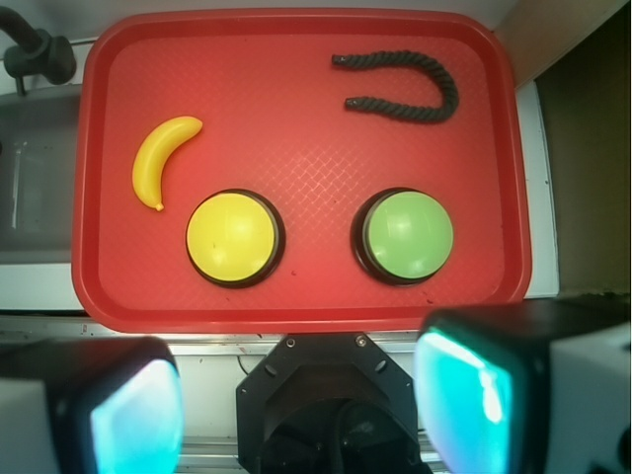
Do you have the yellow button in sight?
yes

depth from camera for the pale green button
approximately 26.3 centimeters

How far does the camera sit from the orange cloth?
not in this picture

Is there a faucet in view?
yes

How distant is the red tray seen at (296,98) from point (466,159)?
approximately 17.0 centimeters

